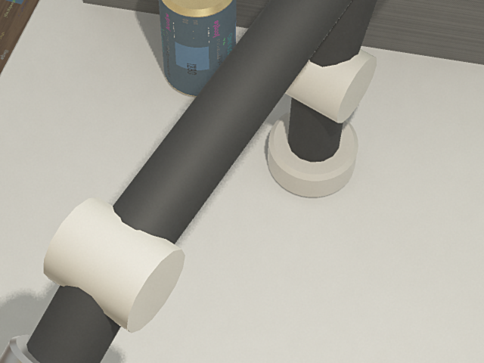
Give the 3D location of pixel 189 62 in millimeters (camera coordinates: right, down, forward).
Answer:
(-46, -104, 992)

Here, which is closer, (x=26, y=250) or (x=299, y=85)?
(x=299, y=85)

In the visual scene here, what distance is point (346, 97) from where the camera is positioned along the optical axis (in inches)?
34.11

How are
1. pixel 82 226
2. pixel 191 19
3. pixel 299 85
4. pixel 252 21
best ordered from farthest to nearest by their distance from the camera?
pixel 252 21
pixel 191 19
pixel 299 85
pixel 82 226

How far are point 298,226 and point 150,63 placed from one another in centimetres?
21.7

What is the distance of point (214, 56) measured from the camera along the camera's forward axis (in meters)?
0.988

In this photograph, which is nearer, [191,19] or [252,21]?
[191,19]

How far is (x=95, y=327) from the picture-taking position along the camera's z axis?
0.679 m

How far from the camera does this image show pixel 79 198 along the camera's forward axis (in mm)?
983

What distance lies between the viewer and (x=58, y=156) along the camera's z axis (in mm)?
1005

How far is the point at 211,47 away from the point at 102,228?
337mm

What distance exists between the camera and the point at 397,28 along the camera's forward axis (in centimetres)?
104.1

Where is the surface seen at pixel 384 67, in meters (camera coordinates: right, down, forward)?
(0.132, -0.106, 1.060)

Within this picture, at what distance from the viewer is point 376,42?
3.491 ft

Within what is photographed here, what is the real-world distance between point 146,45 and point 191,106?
1.169ft

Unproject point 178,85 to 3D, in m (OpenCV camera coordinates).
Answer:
(-0.058, -0.087, 1.029)

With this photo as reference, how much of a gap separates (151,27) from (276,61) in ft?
1.213

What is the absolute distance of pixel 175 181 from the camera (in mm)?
695

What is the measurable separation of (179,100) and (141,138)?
0.173ft

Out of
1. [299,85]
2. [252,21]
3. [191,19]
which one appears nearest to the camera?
[299,85]

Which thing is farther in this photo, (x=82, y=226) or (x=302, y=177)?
(x=302, y=177)

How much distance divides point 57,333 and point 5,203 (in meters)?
0.321

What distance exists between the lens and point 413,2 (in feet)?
3.306
